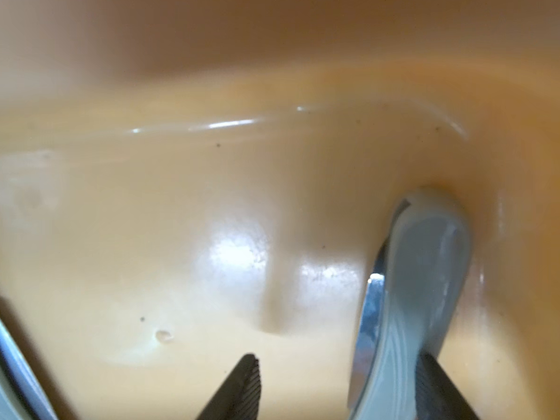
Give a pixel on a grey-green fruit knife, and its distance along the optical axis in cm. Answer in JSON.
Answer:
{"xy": [406, 320], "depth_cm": 8.4}

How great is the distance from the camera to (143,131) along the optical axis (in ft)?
0.287

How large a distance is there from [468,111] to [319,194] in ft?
0.138

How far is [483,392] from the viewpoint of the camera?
0.103 meters

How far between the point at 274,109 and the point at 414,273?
0.053 metres

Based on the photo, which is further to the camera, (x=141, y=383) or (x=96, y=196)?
(x=141, y=383)

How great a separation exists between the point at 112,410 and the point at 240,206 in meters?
0.100

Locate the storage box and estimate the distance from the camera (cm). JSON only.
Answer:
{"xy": [167, 212], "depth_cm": 9.6}

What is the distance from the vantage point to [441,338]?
0.280ft

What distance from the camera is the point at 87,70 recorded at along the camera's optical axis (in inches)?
3.27

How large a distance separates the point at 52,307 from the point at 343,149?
0.107 m

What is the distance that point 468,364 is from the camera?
0.100 meters

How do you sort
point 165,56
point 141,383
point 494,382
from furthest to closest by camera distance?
1. point 141,383
2. point 494,382
3. point 165,56

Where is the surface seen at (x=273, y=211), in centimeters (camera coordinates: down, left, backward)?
(0.0, 0.1, -9.0)

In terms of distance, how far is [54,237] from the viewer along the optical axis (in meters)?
0.107

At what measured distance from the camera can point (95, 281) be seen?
11.1cm

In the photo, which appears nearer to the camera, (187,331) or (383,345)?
(383,345)

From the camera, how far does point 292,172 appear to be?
84 mm

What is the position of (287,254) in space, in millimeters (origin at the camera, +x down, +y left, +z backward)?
(12, -3, -95)
